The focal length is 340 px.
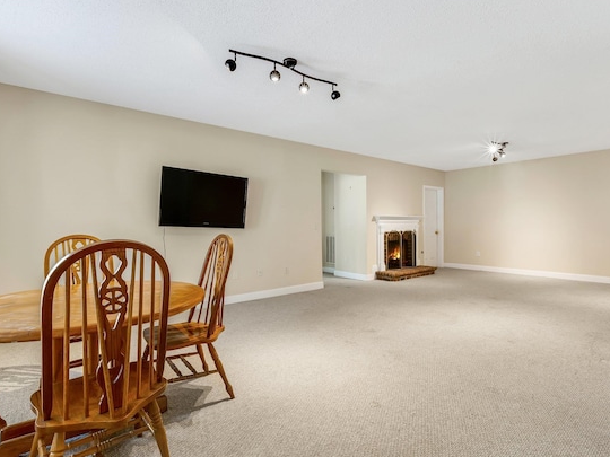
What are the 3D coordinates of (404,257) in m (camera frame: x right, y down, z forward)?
(2.20, 0.64, 7.28)

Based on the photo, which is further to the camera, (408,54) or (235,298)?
(235,298)

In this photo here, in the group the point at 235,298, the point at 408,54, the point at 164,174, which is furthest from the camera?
the point at 235,298

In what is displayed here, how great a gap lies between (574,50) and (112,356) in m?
3.44

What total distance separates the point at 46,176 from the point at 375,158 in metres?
5.07

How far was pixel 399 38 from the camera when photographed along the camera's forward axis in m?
2.33

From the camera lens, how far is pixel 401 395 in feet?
6.80

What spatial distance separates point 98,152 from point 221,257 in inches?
96.8

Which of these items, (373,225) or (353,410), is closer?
(353,410)

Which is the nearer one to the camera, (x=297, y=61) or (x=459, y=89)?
(x=297, y=61)

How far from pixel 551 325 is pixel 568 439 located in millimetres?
2183

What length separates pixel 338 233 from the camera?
7036 millimetres

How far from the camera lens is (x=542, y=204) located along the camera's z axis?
647cm

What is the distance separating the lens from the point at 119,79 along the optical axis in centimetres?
308

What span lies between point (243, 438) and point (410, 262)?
624 centimetres

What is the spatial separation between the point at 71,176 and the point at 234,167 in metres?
1.82

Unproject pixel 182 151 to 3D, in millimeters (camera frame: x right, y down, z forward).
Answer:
(-1498, -945, 4210)

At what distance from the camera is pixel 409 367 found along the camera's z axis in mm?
2479

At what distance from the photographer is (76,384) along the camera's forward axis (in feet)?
4.68

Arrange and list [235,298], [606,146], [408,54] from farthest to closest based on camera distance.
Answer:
[606,146]
[235,298]
[408,54]

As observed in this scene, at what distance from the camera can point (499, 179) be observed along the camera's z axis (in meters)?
7.10

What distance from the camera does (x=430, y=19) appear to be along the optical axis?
2094 mm

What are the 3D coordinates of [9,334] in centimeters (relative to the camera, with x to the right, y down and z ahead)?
(-103, 37, 122)
